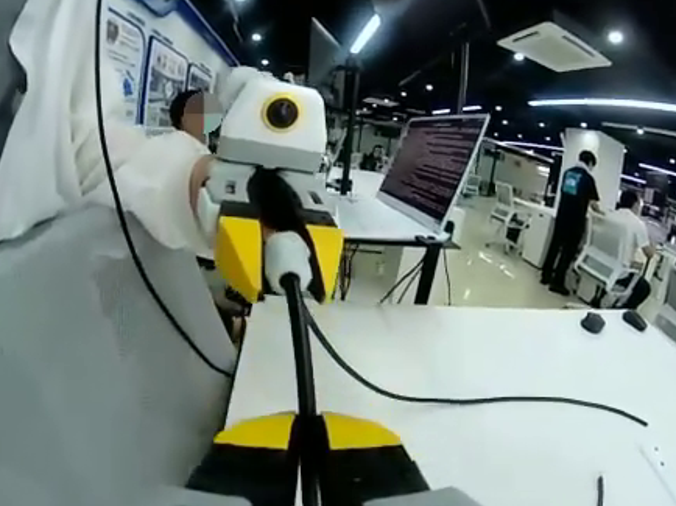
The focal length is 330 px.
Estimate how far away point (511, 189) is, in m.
3.859
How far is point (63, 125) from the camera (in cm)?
20.6
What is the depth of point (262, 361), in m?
0.426
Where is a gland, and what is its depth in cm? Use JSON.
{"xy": [285, 262], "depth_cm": 15.0}
